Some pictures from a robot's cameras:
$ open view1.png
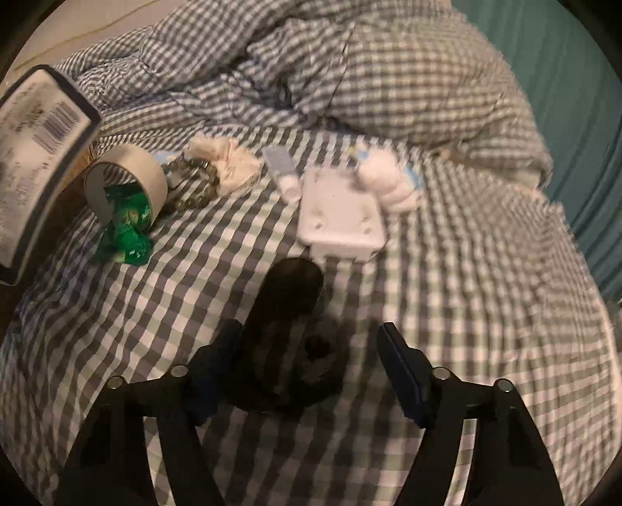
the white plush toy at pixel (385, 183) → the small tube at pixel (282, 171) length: 0.108 metres
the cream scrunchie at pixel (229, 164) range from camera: 0.217 metres
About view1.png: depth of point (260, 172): 0.243 metres
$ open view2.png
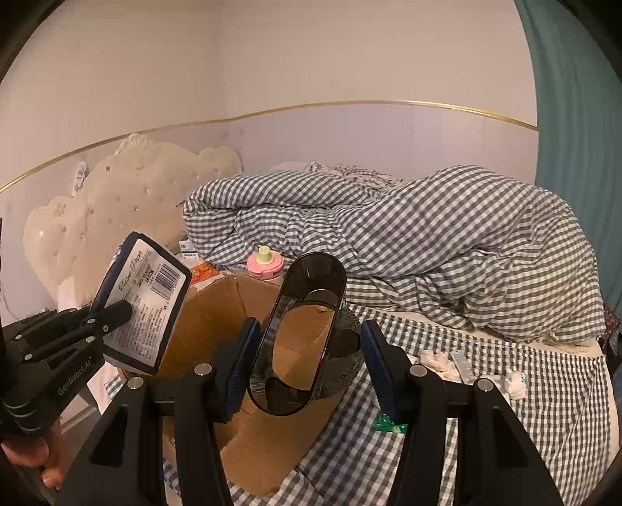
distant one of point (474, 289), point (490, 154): point (490, 154)
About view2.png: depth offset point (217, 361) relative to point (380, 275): -0.440 metres
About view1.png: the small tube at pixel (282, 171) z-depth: 0.233 metres
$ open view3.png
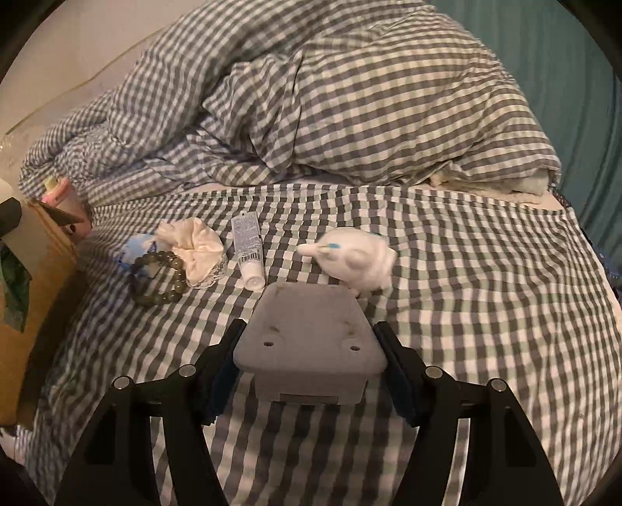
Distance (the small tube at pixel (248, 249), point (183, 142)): 0.256 metres
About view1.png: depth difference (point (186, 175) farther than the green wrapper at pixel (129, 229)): 0.070 metres
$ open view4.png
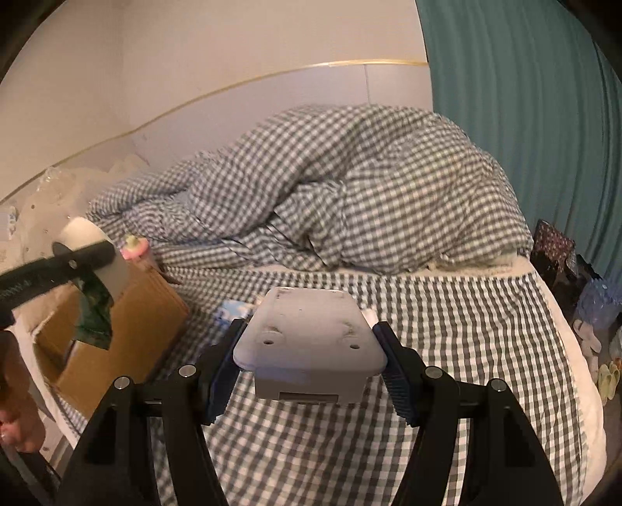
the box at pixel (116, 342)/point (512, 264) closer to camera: the box at pixel (116, 342)
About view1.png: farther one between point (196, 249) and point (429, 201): point (429, 201)
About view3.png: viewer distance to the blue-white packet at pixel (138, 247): 0.240 metres
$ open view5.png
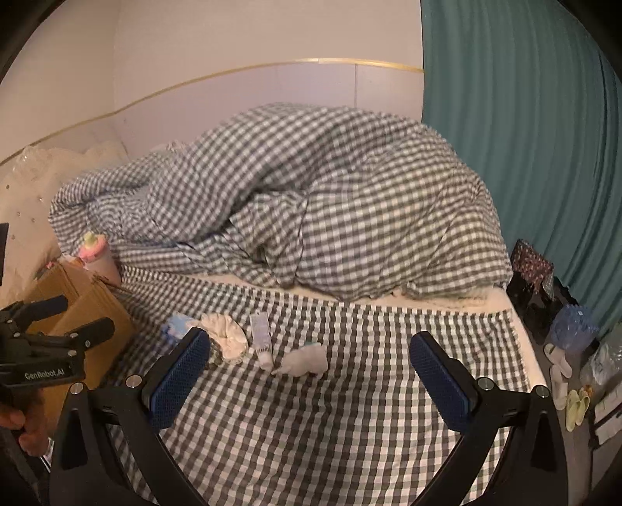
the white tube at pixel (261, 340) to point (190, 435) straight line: 0.191 metres
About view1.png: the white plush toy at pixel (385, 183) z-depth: 0.180 metres
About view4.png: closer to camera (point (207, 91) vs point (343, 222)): point (343, 222)
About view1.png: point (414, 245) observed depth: 0.186 metres
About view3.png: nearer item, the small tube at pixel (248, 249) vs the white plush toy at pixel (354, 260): the white plush toy
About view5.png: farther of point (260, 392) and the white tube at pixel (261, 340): the white tube at pixel (261, 340)
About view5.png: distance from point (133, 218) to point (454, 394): 0.622 metres
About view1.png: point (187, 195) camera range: 0.220 metres
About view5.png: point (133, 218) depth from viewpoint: 0.445 metres
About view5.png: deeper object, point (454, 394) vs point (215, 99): point (215, 99)
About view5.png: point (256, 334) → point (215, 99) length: 1.301 metres
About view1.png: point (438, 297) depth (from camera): 0.158 metres
